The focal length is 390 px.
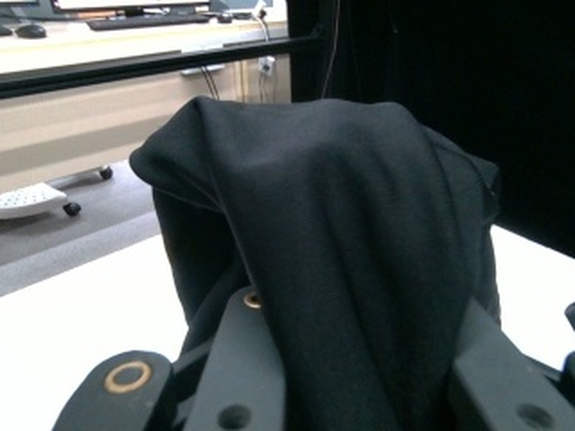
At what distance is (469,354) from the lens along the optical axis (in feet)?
0.211

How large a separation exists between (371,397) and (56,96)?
1412mm

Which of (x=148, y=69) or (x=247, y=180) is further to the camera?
(x=148, y=69)

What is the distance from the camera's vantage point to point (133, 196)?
184.1 cm

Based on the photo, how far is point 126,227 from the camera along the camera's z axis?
1.618 meters

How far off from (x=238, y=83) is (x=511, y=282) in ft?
4.669

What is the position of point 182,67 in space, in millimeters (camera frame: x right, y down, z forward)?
(-309, -437, 1147)

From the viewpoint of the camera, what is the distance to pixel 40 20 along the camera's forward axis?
4.653 feet

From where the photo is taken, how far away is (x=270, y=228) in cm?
6.7

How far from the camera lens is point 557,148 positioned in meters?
1.063

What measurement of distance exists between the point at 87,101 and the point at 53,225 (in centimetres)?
64.7

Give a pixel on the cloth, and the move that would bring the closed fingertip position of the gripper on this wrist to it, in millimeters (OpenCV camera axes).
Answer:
(331, 216), offset (-2, -7, -44)

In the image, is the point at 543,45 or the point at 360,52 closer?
the point at 543,45

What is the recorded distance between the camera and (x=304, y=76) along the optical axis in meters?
1.464

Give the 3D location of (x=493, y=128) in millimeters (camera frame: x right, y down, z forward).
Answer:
(643, -273, 1210)

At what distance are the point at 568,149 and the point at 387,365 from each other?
48.90 inches

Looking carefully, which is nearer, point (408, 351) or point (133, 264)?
point (408, 351)

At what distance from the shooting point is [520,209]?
1211mm
